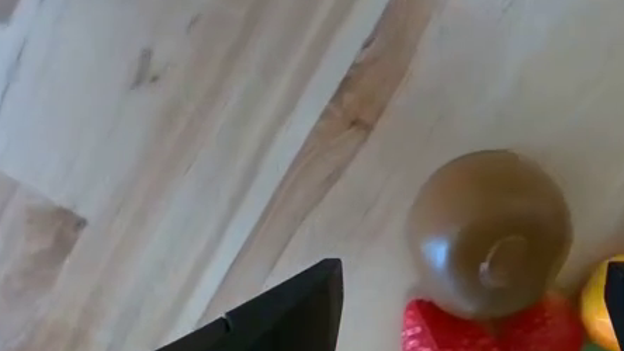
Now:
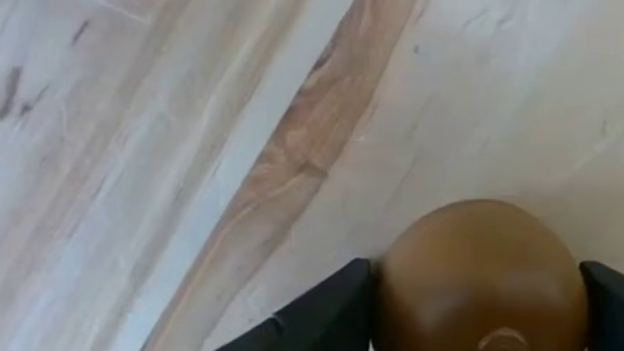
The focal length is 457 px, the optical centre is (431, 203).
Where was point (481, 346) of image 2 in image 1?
[493, 248]
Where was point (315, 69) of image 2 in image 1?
[364, 48]
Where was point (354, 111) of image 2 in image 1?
[394, 80]
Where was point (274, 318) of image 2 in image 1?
on the gripper
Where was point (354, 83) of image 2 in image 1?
[394, 58]
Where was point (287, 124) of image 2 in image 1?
[343, 89]
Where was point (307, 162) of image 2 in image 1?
[357, 118]
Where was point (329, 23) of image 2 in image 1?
[375, 12]
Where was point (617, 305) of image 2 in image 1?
on the gripper
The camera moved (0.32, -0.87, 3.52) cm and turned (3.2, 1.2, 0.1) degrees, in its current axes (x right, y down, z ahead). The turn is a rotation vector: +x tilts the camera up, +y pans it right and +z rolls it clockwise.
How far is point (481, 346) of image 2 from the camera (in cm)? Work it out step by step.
Same point in image 1: (493, 248)
Lens distortion: small
Corrected for the turn = (493, 248) rotated by (-3.2, -1.2, -0.1) degrees = (484, 274)
Disparity in y = 274 - 346 = -72 px
Pixels from centre = 274 - 203 = 71 px
Depth = (focal length * move down - pixels from centre * move ahead) / disparity = (457 * (-0.87) - 71 * 3.52) / (-72) = (-397.59 - 249.92) / (-72) = -647.51 / (-72) = 9.0 cm
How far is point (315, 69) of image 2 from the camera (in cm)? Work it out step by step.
Same point in image 1: (364, 48)
Lens distortion: small
Corrected for the turn = (364, 48) rotated by (-3.2, -1.2, -0.1) degrees = (355, 76)
Disparity in x = 355 - 315 = 40 px
Pixels from centre = 355 - 431 = -76 px
Depth = (focal length * move right - pixels from centre * move ahead) / disparity = (457 * 0.32 - (-76) * 3.52) / 40 = (146.24 - (-267.52)) / 40 = 413.76 / 40 = 10.3 cm
